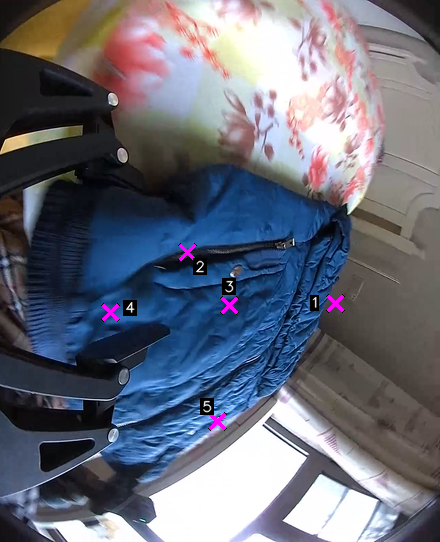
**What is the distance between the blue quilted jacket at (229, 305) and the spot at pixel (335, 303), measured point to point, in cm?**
Close to 129.1 cm.

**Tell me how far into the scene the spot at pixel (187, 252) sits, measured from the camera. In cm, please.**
15.7 cm from the camera.

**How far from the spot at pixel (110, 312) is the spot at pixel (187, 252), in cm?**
7.1 cm

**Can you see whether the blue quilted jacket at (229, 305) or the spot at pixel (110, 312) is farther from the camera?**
That's the blue quilted jacket at (229, 305).

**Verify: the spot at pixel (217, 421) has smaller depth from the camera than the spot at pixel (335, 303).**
Yes

